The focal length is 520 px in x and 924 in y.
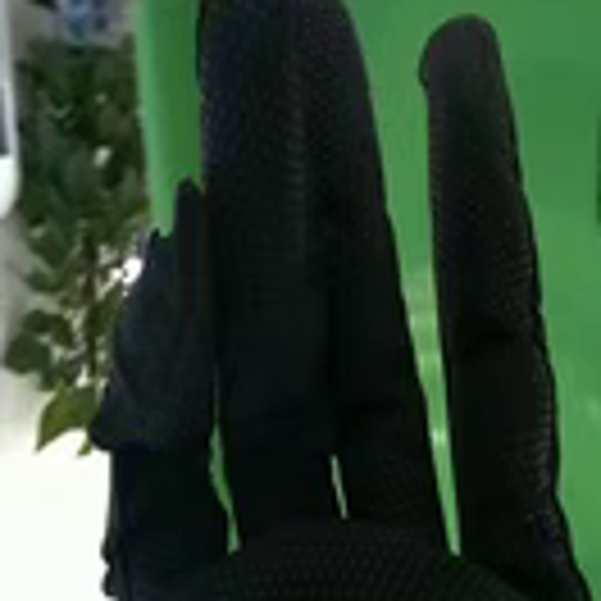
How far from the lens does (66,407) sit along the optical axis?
2.53 meters

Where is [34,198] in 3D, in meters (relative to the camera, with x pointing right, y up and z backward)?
(-1.128, 0.246, -2.334)

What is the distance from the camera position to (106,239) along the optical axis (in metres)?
2.56

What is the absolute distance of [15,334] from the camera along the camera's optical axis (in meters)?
2.37

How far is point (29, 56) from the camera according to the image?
2263 mm

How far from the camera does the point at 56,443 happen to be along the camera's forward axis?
2588mm

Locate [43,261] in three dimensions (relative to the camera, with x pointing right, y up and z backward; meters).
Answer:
(-1.120, 0.095, -2.395)

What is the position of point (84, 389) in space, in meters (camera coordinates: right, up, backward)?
(-1.027, -0.240, -2.594)

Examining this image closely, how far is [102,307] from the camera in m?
2.60

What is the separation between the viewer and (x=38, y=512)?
99.28 inches

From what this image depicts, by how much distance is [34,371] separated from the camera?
7.966 feet

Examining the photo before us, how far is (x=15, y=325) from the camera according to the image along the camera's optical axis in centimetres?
236.7
